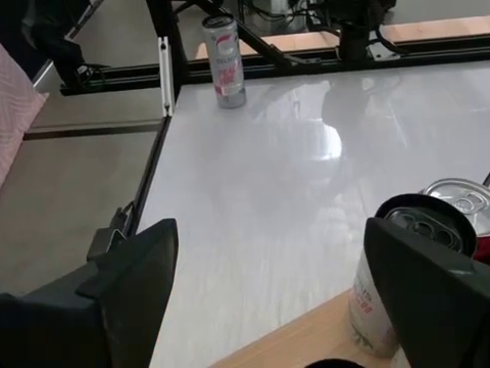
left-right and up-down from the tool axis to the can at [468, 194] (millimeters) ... 160 to the right and 39 down
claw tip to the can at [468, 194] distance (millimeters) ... 212
